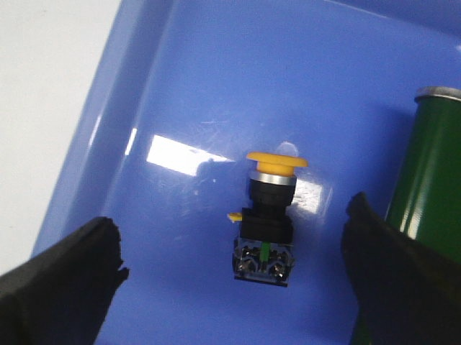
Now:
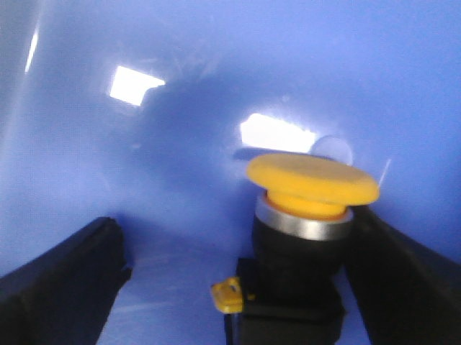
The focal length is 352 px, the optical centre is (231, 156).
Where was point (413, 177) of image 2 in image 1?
[335, 164]
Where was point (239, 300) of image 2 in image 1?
[240, 217]
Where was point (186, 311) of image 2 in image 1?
[216, 240]
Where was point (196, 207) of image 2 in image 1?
[220, 182]
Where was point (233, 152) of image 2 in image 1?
[239, 153]
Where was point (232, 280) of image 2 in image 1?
[238, 212]
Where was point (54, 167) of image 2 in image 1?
[150, 163]
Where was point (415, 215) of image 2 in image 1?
[338, 185]
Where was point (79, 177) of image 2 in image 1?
[162, 168]
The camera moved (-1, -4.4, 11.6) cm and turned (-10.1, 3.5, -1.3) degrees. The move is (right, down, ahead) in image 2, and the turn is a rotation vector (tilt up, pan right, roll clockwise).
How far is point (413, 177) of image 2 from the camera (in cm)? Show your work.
Same point in image 1: (335, 164)
Lens distortion: small
Corrected for the turn = (335, 164) rotated by (10.1, -3.5, 1.3) degrees = (313, 104)
Shift in x = 313 - 413 = -100 px
Pixels from centre = 313 - 231 = 82 px
Depth = (focal length * move right - pixels from centre * move ahead) / shift = (352 * (-1) - 82 * 11.6) / (-100) = (-352 - 951.2) / (-100) = -1303.2 / (-100) = 13.0 cm
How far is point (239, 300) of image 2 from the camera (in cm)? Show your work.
Same point in image 1: (240, 217)
Lens distortion: small
Corrected for the turn = (240, 217) rotated by (10.1, -3.5, 1.3) degrees = (218, 154)
Shift in y = 154 - 300 = -146 px
Pixels from centre = 154 - 156 = -2 px
Depth = (focal length * move down - pixels from centre * move ahead) / shift = (352 * (-4.4) - (-2) * 11.6) / (-146) = (-1548.8 - (-23.2)) / (-146) = -1525.6 / (-146) = 10.4 cm
